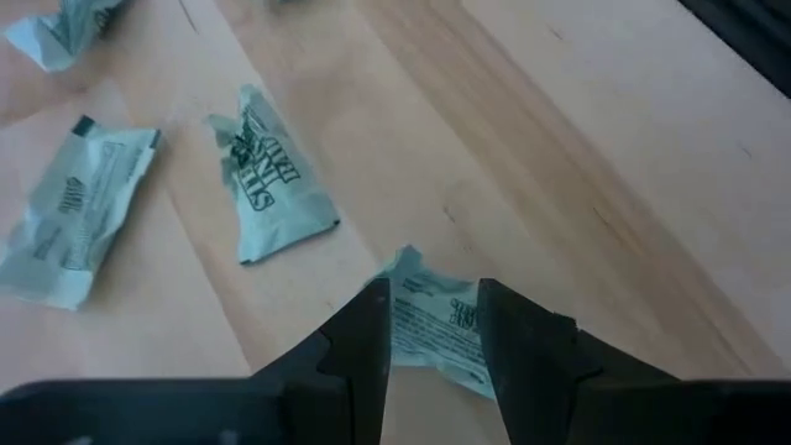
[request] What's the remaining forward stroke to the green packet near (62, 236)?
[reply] ~0.7 in.
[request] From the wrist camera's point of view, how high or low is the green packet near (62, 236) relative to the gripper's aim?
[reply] Up by 0.4 in.
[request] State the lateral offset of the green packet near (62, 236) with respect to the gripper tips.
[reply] Left by 4.6 in.
